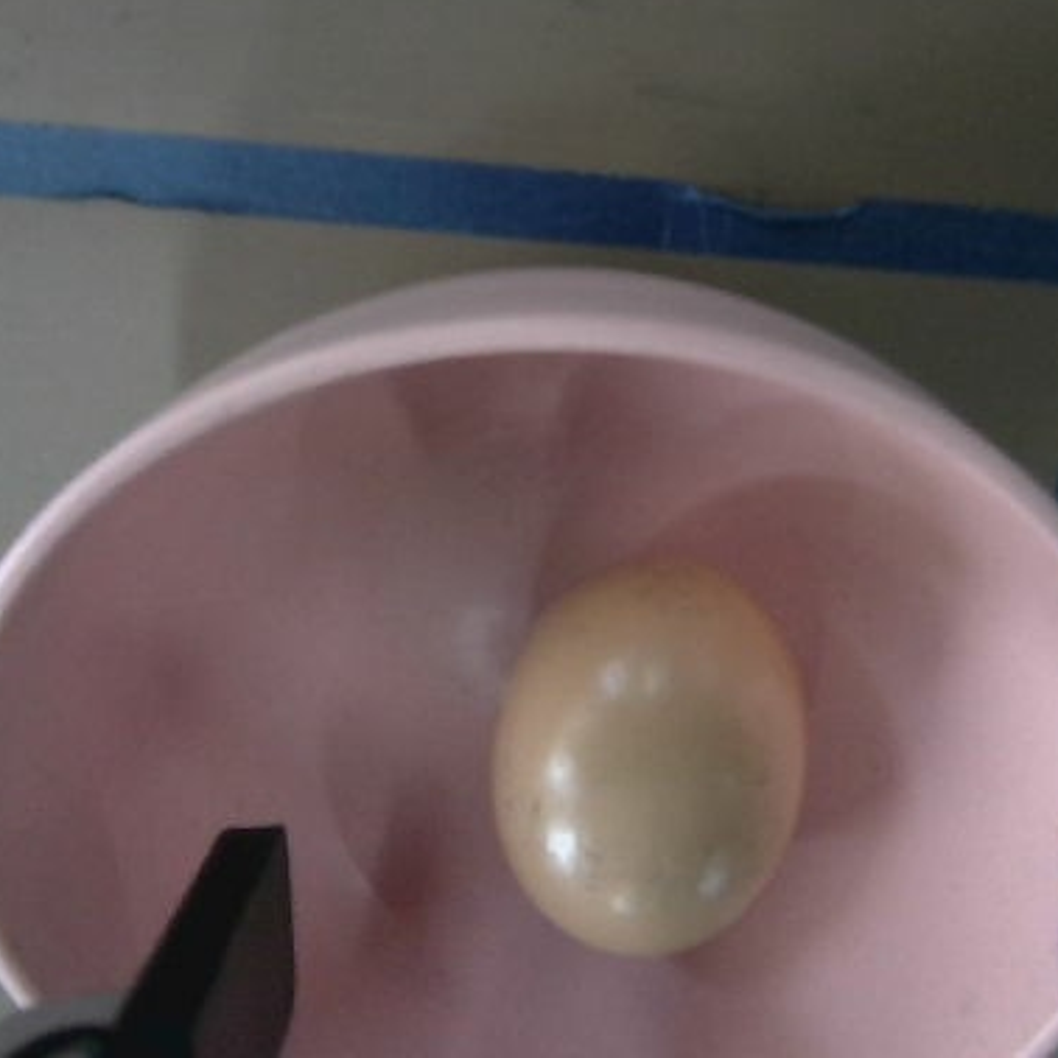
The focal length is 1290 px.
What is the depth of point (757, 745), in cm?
17.1
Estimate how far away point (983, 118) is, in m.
0.160
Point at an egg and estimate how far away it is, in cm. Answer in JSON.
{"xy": [653, 715], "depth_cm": 16.8}
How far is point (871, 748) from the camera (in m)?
0.179
